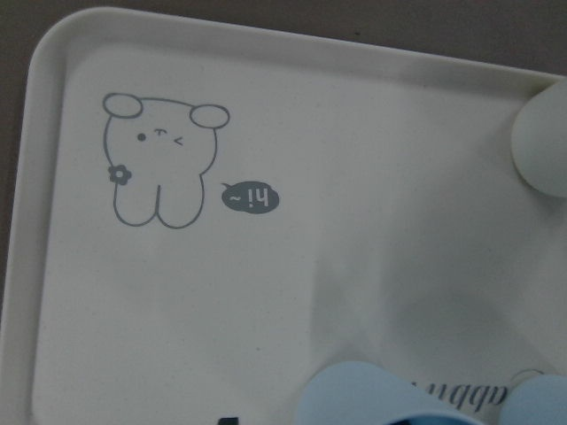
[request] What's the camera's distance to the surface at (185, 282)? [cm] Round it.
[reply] I'd estimate 20 centimetres.
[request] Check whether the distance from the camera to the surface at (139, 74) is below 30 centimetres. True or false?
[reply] true
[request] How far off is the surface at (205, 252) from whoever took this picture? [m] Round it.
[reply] 0.20 metres, roughly.
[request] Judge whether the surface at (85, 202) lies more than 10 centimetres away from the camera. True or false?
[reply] true
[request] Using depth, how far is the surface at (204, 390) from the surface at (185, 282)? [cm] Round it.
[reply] 5 centimetres
